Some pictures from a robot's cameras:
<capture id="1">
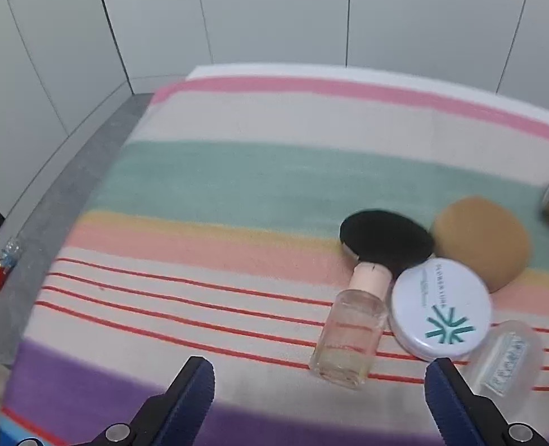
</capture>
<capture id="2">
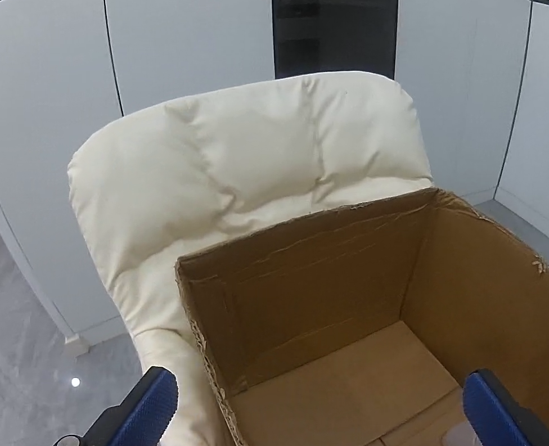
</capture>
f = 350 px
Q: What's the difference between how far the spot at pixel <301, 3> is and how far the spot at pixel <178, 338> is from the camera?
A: about 38.0 cm
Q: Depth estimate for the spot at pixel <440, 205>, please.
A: about 33.8 cm
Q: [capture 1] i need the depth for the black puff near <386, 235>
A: about 18.9 cm
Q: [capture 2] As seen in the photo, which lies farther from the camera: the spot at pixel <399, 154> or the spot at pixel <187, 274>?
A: the spot at pixel <399, 154>
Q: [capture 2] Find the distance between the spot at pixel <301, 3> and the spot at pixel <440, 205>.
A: about 67.4 cm
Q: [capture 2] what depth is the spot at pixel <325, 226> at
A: about 31.3 cm
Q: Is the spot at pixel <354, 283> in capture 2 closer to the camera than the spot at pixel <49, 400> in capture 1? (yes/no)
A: no
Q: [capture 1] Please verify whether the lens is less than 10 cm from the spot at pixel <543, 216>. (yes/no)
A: no
